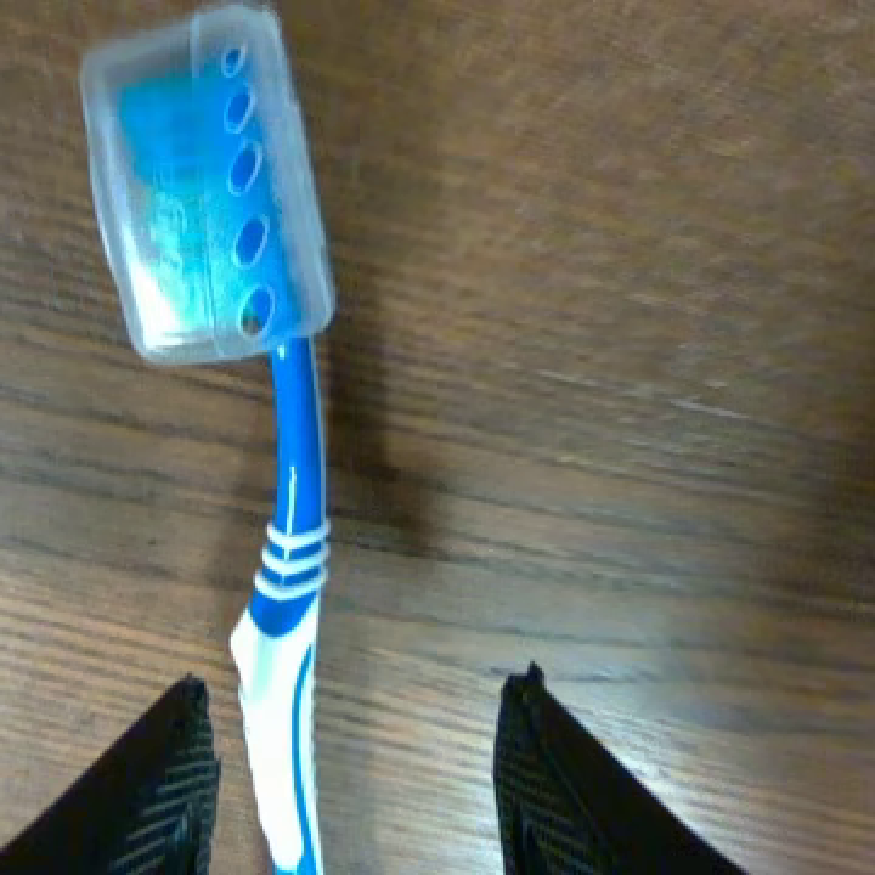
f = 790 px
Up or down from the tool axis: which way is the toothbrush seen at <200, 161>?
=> up
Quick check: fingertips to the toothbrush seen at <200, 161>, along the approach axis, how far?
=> ~1.6 centimetres
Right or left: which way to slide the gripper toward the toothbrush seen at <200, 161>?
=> left
